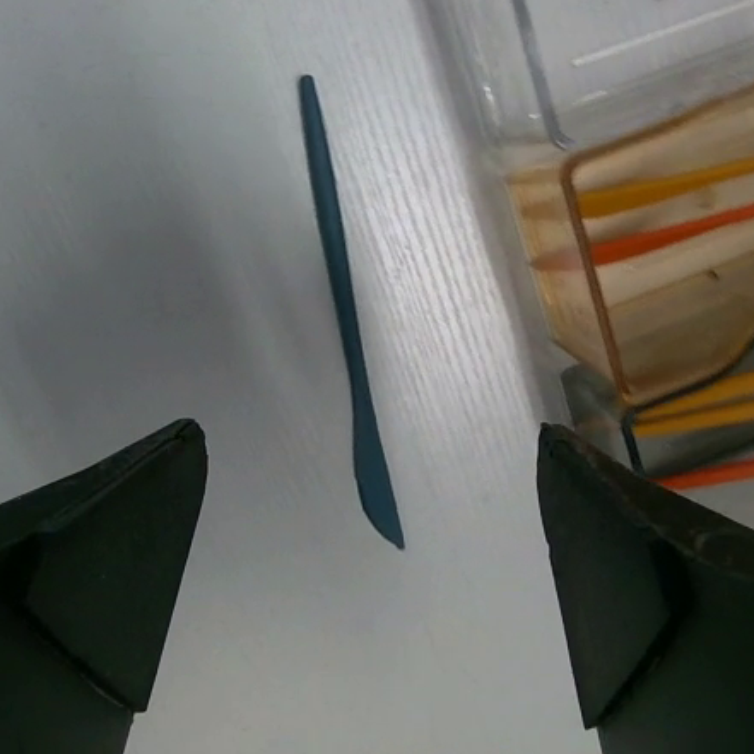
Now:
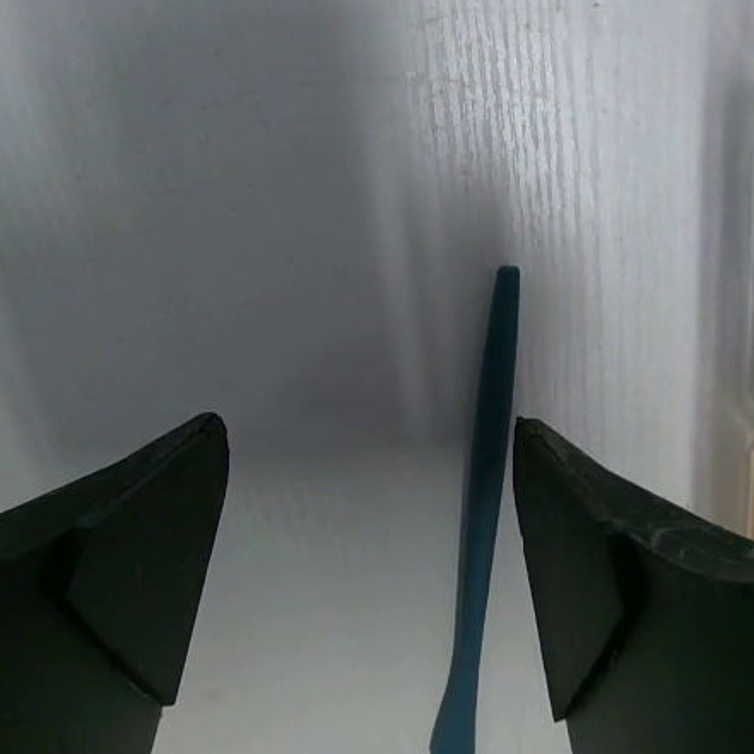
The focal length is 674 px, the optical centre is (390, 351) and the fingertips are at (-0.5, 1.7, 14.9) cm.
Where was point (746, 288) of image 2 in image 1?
[463, 73]
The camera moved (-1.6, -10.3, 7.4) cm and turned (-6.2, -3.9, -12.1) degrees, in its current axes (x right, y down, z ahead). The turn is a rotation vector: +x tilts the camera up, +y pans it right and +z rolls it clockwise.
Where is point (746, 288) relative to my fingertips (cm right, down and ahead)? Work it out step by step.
Match in image 1: (463, 73)
Lens distortion: small
Without the rotation = (463, 73) rotated by (6.2, 3.9, 12.1) degrees = (583, 8)
Disparity in y = 8 − 288 = -280 px
Pixels from centre = 8 − 351 = -343 px
Depth = (focal length × move down − pixels from centre × move ahead) / disparity = (674 × (-10.3) − (-343) × 7.4) / (-280) = (-6942.2 − (-2538.2)) / (-280) = -4404 / (-280) = 15.7 cm
Right of the camera = (x − centre x) × depth / focal length = (746 − 390) × 15.7 / 674 = 8.3 cm
Down from the camera = (y − centre y) × depth / focal length = (288 − 351) × 15.7 / 674 = -1.5 cm
Offset = (right, down, depth) − fingertips = (8.3, -1.5, 15.7) − (-0.5, 1.7, 14.9) = (8.8, -3.2, 0.8) cm
Between the fingers? no
